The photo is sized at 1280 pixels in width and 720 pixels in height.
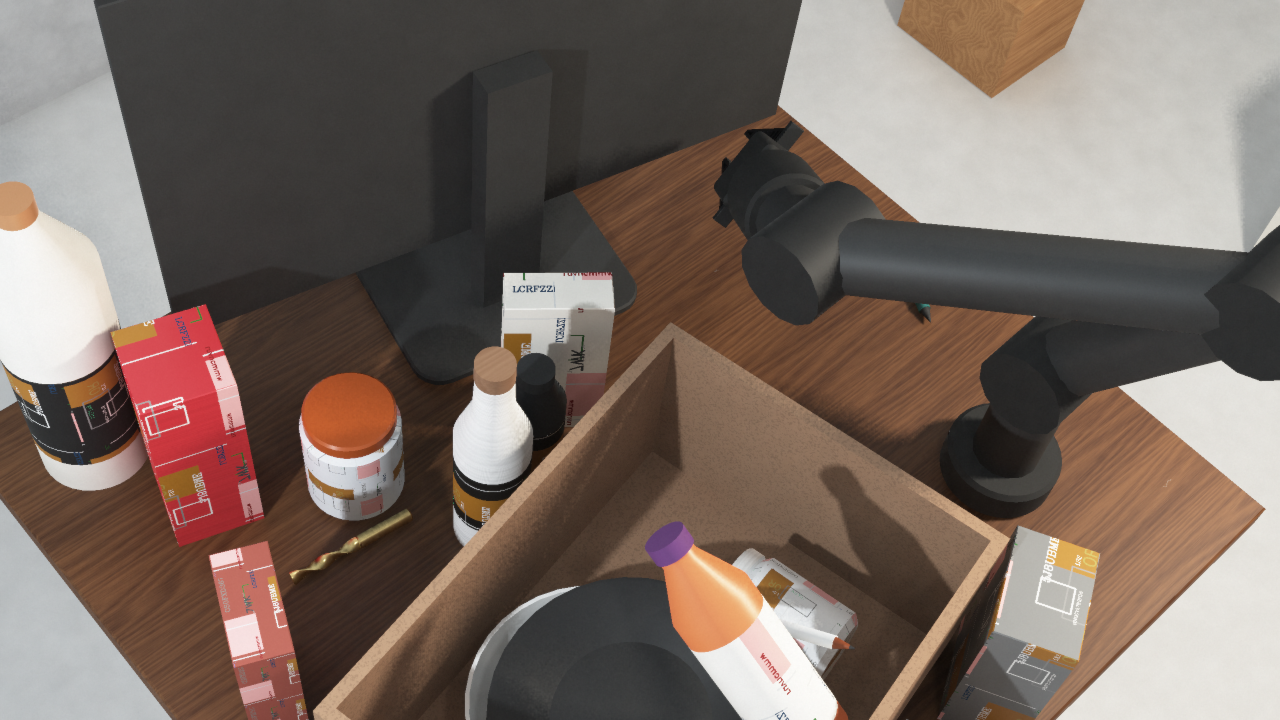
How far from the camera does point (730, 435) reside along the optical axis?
1.26 meters

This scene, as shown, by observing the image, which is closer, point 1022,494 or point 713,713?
point 713,713

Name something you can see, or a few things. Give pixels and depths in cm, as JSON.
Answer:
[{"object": "monitor", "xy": [416, 141], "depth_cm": 123.8}]

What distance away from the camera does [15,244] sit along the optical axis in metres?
1.07

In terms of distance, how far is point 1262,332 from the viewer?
101.7cm

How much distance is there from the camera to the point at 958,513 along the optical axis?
1155 millimetres

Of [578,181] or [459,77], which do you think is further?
[578,181]

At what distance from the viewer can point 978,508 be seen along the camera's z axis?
134.8 cm

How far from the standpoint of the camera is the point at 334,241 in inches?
50.41

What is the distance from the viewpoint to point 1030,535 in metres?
1.16

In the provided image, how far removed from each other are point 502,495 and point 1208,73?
7.251 ft

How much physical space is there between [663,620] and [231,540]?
0.36 meters

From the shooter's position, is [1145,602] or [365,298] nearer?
[1145,602]

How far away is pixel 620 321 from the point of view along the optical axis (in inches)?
56.50

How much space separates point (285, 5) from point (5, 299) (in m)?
0.28

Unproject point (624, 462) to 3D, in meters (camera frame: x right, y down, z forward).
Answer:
(-0.013, 0.083, 1.300)

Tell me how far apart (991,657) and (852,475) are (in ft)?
0.54

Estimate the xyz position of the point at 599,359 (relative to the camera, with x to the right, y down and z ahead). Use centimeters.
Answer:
(-3.3, 0.0, 128.5)
